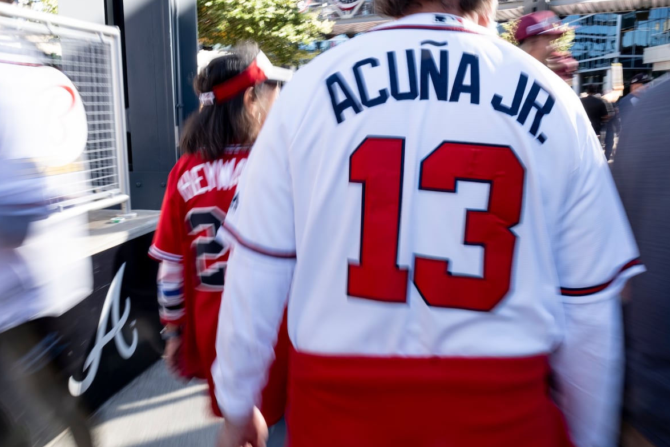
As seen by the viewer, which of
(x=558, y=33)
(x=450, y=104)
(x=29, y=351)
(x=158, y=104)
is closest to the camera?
(x=450, y=104)

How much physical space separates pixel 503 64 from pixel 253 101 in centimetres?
127

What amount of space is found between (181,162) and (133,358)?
1923mm

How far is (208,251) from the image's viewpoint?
206cm

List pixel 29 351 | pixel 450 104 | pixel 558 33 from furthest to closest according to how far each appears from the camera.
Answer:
pixel 558 33
pixel 29 351
pixel 450 104

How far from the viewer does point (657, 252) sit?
1.27 metres

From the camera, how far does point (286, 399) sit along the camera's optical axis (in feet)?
6.31

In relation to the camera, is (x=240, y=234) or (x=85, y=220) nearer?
(x=240, y=234)

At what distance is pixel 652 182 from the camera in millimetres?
1300

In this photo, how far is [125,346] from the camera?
343 cm

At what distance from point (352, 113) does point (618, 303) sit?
675mm

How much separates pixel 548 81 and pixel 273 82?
1390 millimetres

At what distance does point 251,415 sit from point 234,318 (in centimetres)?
23

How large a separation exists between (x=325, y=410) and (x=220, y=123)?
1.33 metres

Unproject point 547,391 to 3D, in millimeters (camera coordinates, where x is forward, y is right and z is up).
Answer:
(1127, 438, -346)

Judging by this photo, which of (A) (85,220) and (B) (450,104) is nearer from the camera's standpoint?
(B) (450,104)

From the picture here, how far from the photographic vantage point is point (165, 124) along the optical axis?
183 inches

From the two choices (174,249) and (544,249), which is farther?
(174,249)

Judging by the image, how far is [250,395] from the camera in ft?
3.88

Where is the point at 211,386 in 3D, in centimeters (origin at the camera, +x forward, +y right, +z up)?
(213, -49, -64)

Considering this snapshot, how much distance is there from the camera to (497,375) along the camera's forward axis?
102cm

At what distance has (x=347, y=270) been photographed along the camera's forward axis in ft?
3.51

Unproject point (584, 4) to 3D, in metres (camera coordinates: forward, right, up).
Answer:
(20.48, 9.69, 8.49)
